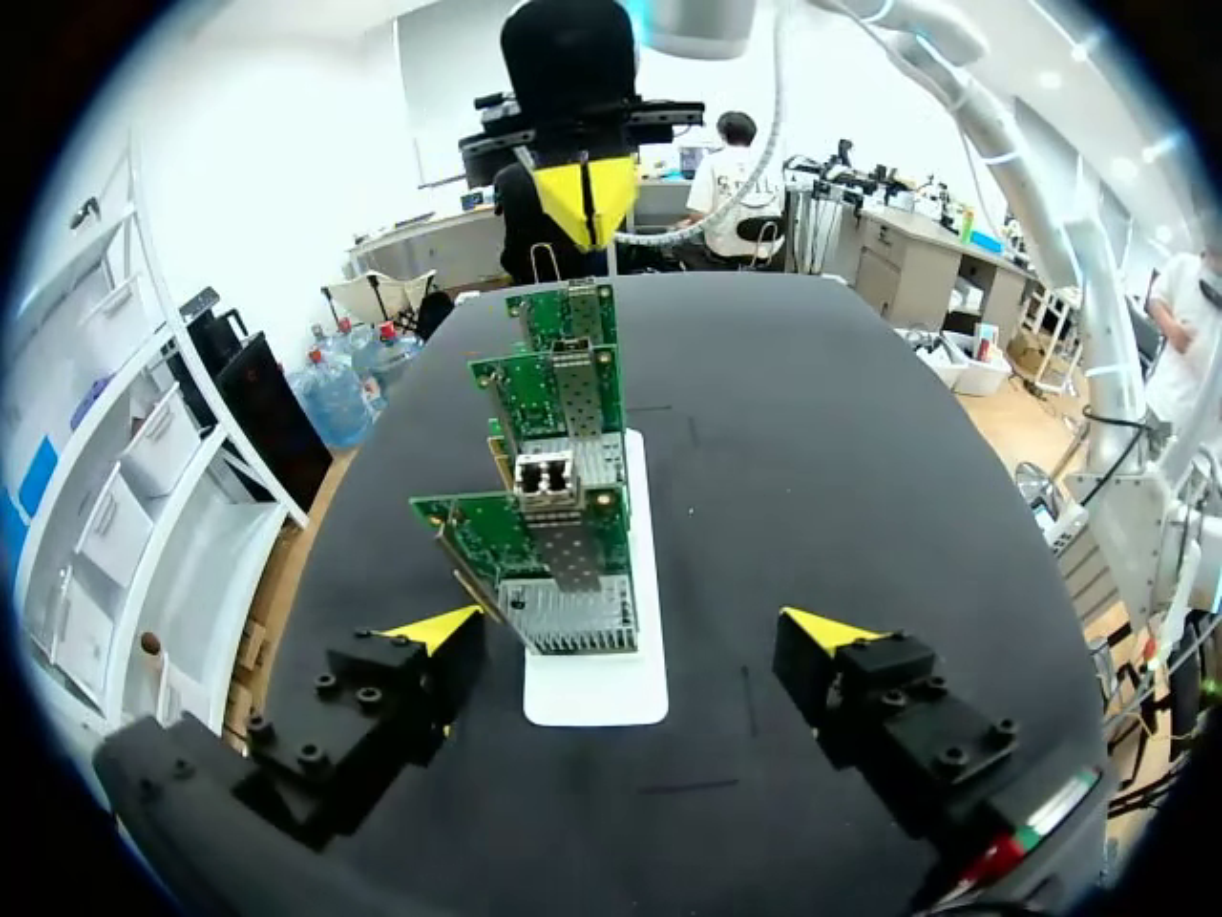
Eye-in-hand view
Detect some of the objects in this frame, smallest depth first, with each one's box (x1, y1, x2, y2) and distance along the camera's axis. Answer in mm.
1. green circuit board: [411, 485, 630, 588]; 120 mm
2. green circuit board: [470, 346, 624, 443]; 172 mm
3. green circuit board: [506, 283, 617, 352]; 217 mm
4. clear plastic water bottle: [372, 321, 420, 397]; 1344 mm
5. white desk: [855, 208, 1035, 346]; 1350 mm
6. clear plastic water bottle: [309, 348, 372, 447]; 1364 mm
7. white storage bin: [895, 329, 968, 388]; 1443 mm
8. clear plastic water bottle: [348, 325, 386, 413]; 1470 mm

